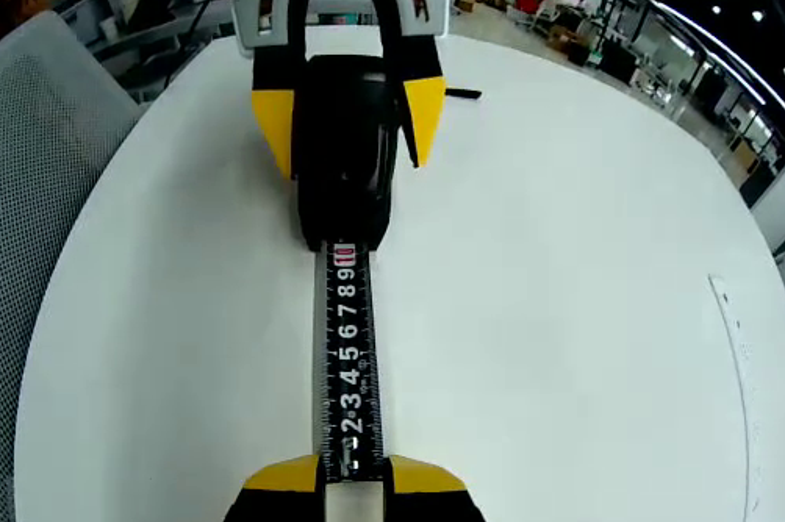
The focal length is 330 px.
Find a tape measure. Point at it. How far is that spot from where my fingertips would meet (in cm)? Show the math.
Where the fingertips would meet: pixel (366, 454), depth ≈ 12.5 cm
Tape measure: pixel (349, 416), depth ≈ 12.3 cm
Forward = object depth - fingertip depth = 12.3 - 12.5 = -0.2 cm
Right of the fingertips ≈ -0.7 cm
Down from the fingertips ≈ -1.8 cm
Total distance = √(forward² + right² + down²) = √((-0.2)² + (-0.7)² + (-1.8)²) = 1.9 cm
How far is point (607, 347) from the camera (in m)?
0.151
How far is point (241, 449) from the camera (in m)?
0.124
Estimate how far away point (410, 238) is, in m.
0.177
